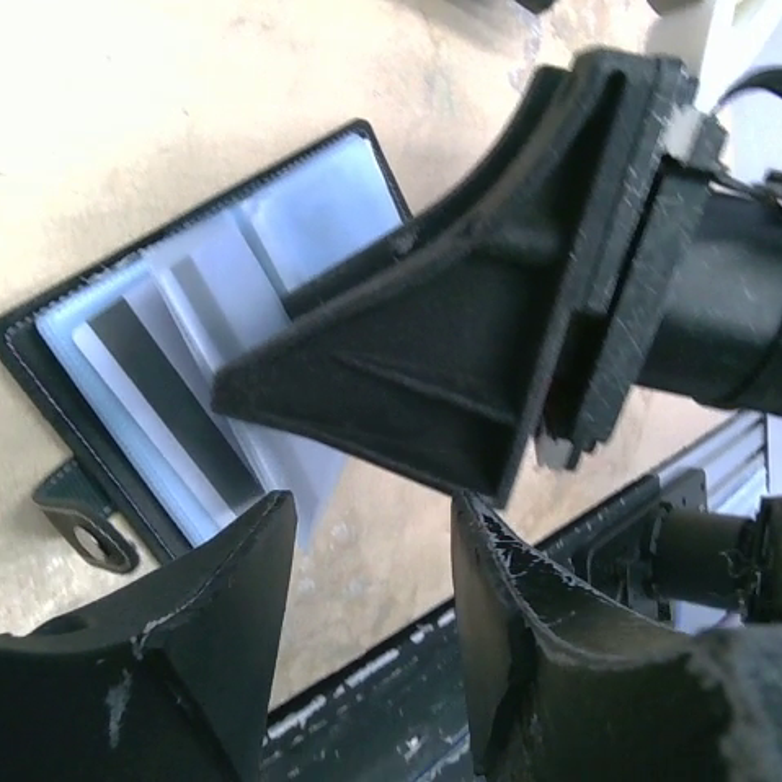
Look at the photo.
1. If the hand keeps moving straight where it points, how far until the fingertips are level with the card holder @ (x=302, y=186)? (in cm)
around 12.2 cm
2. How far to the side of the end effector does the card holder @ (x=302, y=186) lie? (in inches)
left by 1.1 in
